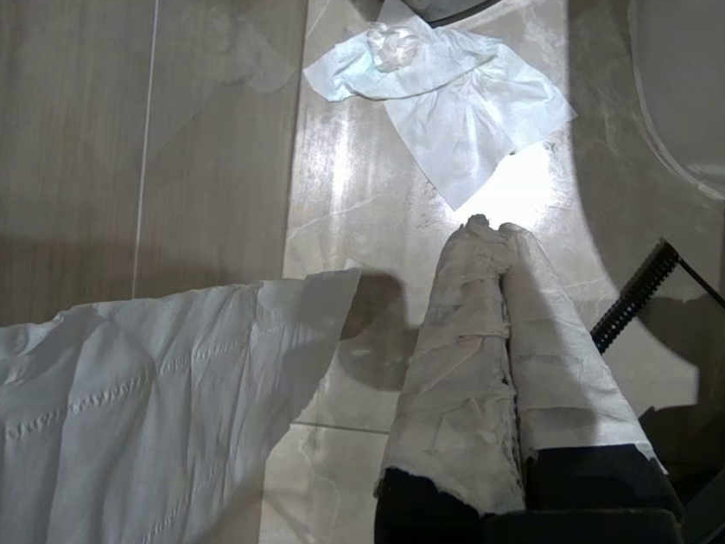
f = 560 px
What's the distance from my viewpoint to the point at <708, 360> in mm? Number only. Answer: 574
i need the depth for the point at <159, 382>
I need it in mm. Number only. Answer: 176
Camera distance of the point at <627, 300> in mm? Number only. Answer: 580
Which is nearer to the camera, would you say: the point at <282, 374> or the point at <632, 246>? Answer: point at <282, 374>
Report the point-to-point distance between the point at <159, 382> and the point at <64, 52>. I need it in mm. Number only. Answer: 182
Guess how far the point at <64, 52> is from the lens. I need it in mm. Number only. Answer: 274
the depth at the point at <653, 112> in mm? Number only. Answer: 553
